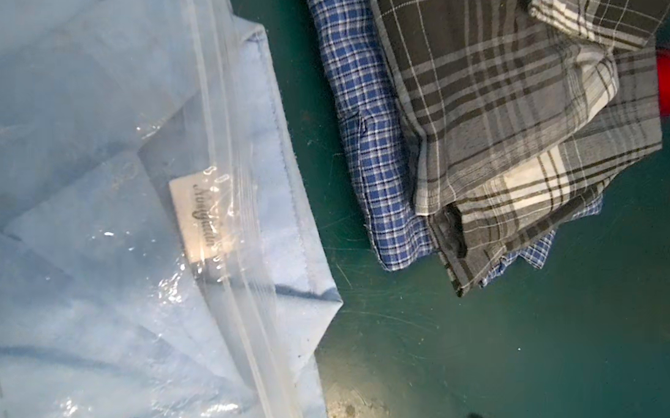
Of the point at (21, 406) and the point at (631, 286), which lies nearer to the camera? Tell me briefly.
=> The point at (21, 406) is closest.
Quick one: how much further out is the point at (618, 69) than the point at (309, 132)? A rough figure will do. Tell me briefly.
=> About 6 centimeters.
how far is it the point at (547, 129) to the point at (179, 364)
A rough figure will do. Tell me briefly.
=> roughly 20 centimeters
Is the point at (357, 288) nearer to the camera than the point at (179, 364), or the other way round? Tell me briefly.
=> The point at (179, 364) is the nearer one.
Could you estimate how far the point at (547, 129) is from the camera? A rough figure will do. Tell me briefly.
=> 22 centimeters, roughly.
